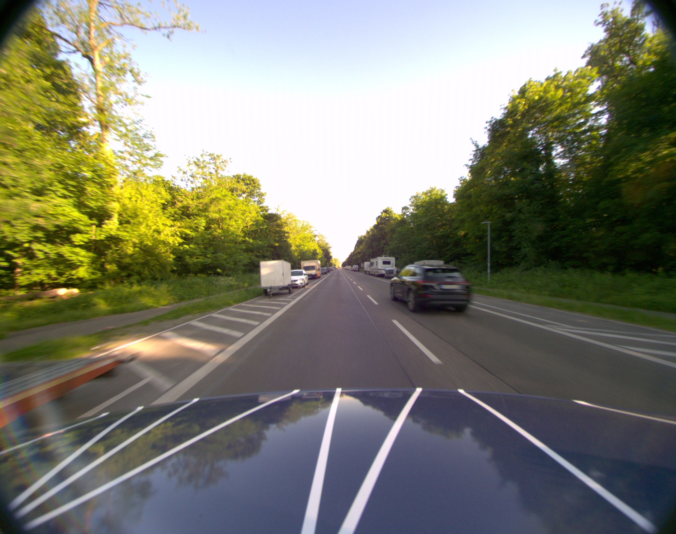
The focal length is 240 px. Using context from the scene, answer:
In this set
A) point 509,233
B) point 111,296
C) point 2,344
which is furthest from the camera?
point 509,233

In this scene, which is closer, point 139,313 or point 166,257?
point 139,313

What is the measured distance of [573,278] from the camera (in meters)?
14.9

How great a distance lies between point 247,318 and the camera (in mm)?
8284

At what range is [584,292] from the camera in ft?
38.5

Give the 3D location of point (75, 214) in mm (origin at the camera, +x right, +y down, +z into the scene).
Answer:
(-14131, -2930, 12703)

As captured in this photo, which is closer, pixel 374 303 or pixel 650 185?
pixel 374 303

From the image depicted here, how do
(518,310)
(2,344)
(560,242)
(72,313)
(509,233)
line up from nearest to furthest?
(2,344) → (518,310) → (72,313) → (560,242) → (509,233)

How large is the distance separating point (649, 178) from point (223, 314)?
21.9m

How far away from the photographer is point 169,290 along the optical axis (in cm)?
1392

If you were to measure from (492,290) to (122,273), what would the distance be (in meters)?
19.1

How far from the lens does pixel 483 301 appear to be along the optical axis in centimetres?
532

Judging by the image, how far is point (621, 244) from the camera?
48.7 ft

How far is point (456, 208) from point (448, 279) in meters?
35.2

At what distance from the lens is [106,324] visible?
8.31m

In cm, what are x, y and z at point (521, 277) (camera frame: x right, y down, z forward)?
(1328, 53, 1735)

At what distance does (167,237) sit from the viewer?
18.0 metres

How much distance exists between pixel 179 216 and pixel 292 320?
91.5ft

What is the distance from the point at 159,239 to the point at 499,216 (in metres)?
28.6

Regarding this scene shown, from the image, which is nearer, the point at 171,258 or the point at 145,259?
the point at 145,259

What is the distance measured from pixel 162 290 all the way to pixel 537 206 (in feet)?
93.7

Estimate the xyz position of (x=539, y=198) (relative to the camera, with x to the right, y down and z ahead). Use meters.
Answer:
(16.54, -5.89, 19.64)

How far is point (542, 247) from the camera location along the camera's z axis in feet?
65.6
